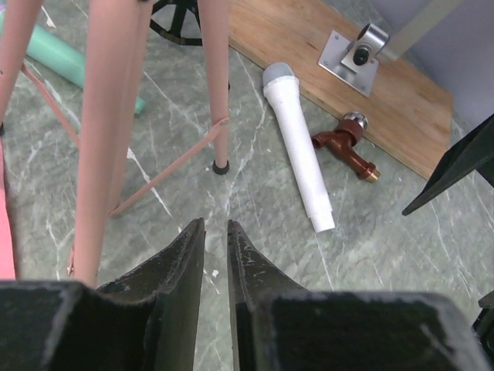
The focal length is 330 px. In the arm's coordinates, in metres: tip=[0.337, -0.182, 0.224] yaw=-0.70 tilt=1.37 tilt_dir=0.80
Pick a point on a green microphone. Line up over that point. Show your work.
Green microphone: at (50, 46)
Where the gripper would land: (152, 296)
Offset right in the picture ≈ -0.143 m
Offset up in the picture ≈ 0.241 m
Picture right, in the arm's axes = (cos(yaw), sin(yaw)) = (cos(-0.70), sin(-0.70)) = (0.765, -0.644)
Picture up, in the arm's axes = (-sin(yaw), cos(yaw)) = (0.644, 0.765)
Move = offset right * picture right + offset up * picture up = -0.143 * (0.765, -0.644) + 0.241 * (0.644, 0.765) = (0.046, 0.276) m
Goal = tip + move = (0.337, -0.182) + (0.046, 0.276) = (0.383, 0.094) m
Distance to move = sqrt(0.046^2 + 0.276^2) = 0.280 m
Lined up before the move (within 0.02 m)? 0.280 >= 0.02, so no
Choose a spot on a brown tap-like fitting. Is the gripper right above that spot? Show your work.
Brown tap-like fitting: at (346, 148)
Where the gripper would land: (152, 296)
Offset right in the picture ≈ 0.240 m
Offset up in the picture ≈ 0.212 m
Picture right, in the arm's axes = (cos(yaw), sin(yaw)) = (cos(-0.70), sin(-0.70)) = (0.765, -0.644)
Picture up, in the arm's axes = (-sin(yaw), cos(yaw)) = (0.644, 0.765)
Move = offset right * picture right + offset up * picture up = 0.240 * (0.765, -0.644) + 0.212 * (0.644, 0.765) = (0.320, 0.008) m
Goal = tip + move = (0.337, -0.182) + (0.320, 0.008) = (0.657, -0.174) m
Distance to move = sqrt(0.320^2 + 0.008^2) = 0.320 m
Lined up (within 0.02 m)? 0.320 >= 0.02, so no
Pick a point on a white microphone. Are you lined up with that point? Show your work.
White microphone: at (301, 142)
Where the gripper would land: (152, 296)
Offset right in the picture ≈ 0.161 m
Offset up in the picture ≈ 0.194 m
Picture right, in the arm's axes = (cos(yaw), sin(yaw)) = (cos(-0.70), sin(-0.70)) = (0.765, -0.644)
Picture up, in the arm's axes = (-sin(yaw), cos(yaw)) = (0.644, 0.765)
Move = offset right * picture right + offset up * picture up = 0.161 * (0.765, -0.644) + 0.194 * (0.644, 0.765) = (0.248, 0.045) m
Goal = tip + move = (0.337, -0.182) + (0.248, 0.045) = (0.585, -0.137) m
Distance to move = sqrt(0.248^2 + 0.045^2) = 0.252 m
Lined up (within 0.02 m)? 0.252 >= 0.02, so no
